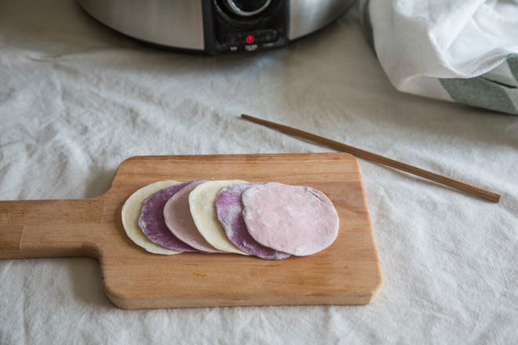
What is the real-world size of the stack of dough disc seen at <230, 219> at its longest in inches? Tell me briefly.
It measures roughly 6.5 in.

I'm trying to tell which is farther from the camera, the wooden chopstick or the pink dough disc seen at <290, 218>. Tell me briefly.
The wooden chopstick, I'd say.

Okay, and how long is the pink dough disc seen at <290, 218> in inches? Tell me briefly.
It's about 3.0 in long.

Tell me how long the wooden chopstick is, end to end. Report lengths in inches. Tell me briefly.
That's around 9.3 in.

